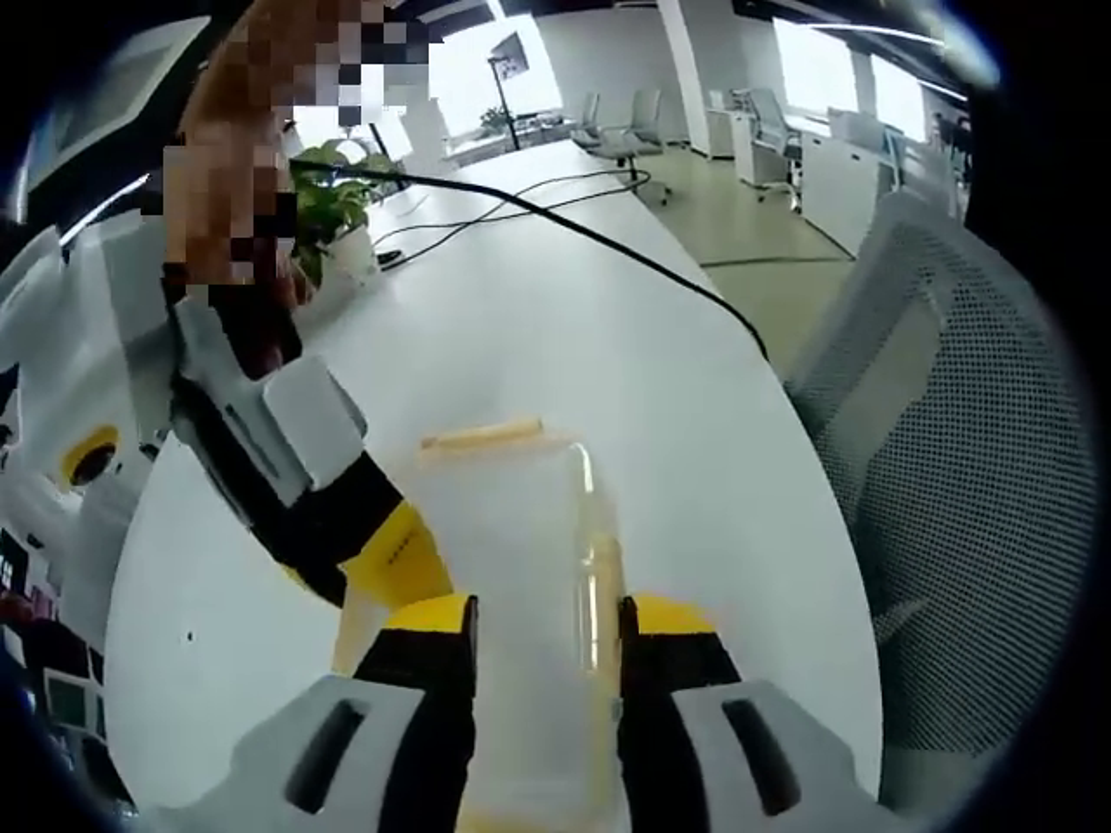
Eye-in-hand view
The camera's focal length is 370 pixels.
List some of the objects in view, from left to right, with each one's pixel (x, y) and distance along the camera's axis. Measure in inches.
green potted plant: [330, 207], 17.1 in
green potted plant: [493, 122], 101.7 in
gray mesh office chair: [585, 132], 86.0 in
white cabinet: [756, 165], 92.6 in

